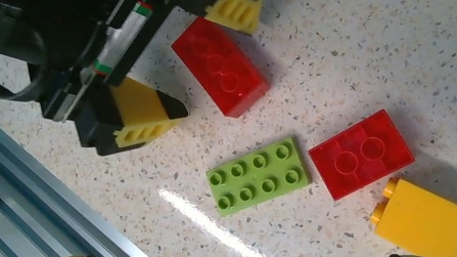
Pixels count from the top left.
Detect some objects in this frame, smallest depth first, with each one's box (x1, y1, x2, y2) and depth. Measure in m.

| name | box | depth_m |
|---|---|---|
| red toy brick | [309, 110, 415, 200] | 0.216 |
| green toy brick | [207, 137, 311, 216] | 0.248 |
| red toy brick | [172, 17, 270, 118] | 0.254 |

